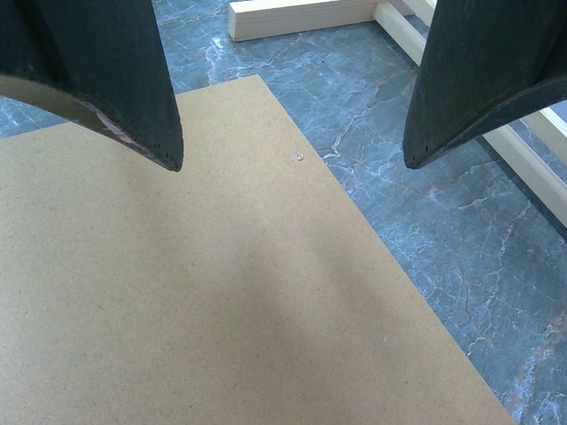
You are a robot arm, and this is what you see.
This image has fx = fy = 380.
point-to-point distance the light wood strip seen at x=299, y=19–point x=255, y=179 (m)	0.15
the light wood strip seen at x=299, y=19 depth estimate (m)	0.30
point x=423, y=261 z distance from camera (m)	0.22
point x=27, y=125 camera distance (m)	0.22
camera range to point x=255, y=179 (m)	0.22
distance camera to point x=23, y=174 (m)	0.20
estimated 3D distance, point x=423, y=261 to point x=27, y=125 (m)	0.24
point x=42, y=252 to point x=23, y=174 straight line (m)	0.05
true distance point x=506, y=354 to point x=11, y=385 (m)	0.23
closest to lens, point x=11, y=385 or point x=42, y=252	point x=11, y=385
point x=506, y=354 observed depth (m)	0.19
